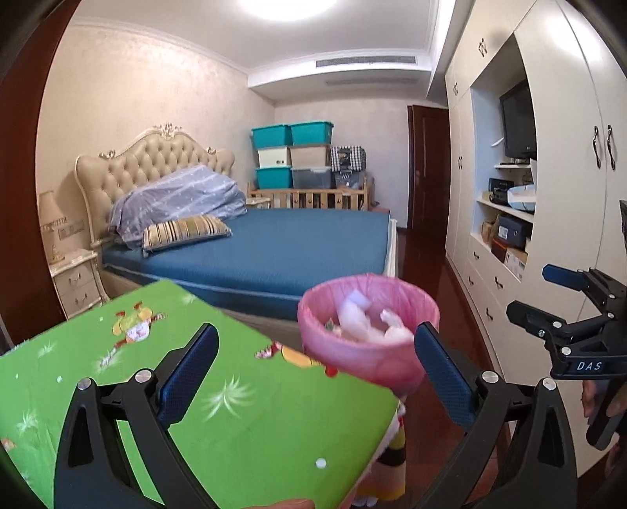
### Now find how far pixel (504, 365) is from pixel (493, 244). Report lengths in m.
They're about 0.72 metres apart.

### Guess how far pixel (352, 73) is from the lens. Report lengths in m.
The camera is 2.61 metres from pixel (352, 73).

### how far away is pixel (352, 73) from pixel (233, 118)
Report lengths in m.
Somewhere around 1.79 metres.

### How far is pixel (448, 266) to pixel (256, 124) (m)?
About 3.41 metres apart.

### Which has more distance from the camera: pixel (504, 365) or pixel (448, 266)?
Pixel (448, 266) is the farther one.

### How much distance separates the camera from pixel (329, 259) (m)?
Somewhere near 1.03 metres.

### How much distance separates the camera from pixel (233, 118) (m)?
The depth is 2.82 metres.

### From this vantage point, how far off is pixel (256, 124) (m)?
Roughly 3.36 metres.

